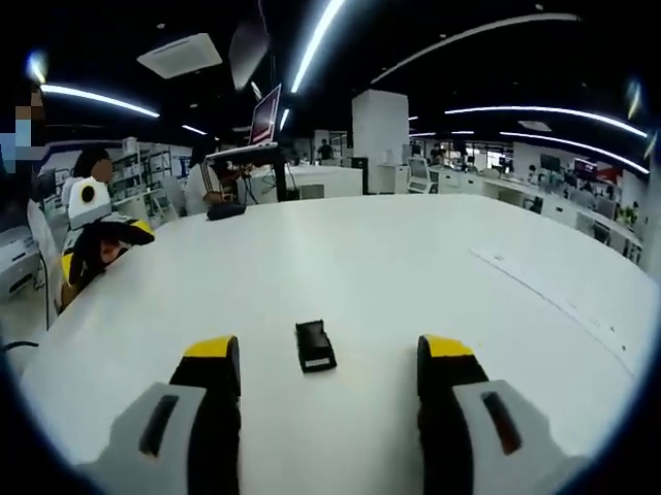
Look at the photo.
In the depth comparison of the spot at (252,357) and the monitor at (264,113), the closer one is the spot at (252,357).
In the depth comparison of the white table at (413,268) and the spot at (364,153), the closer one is the white table at (413,268).
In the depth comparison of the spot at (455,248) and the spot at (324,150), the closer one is the spot at (455,248).
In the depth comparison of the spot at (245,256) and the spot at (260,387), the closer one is the spot at (260,387).
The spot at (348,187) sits 2078 millimeters from the camera.
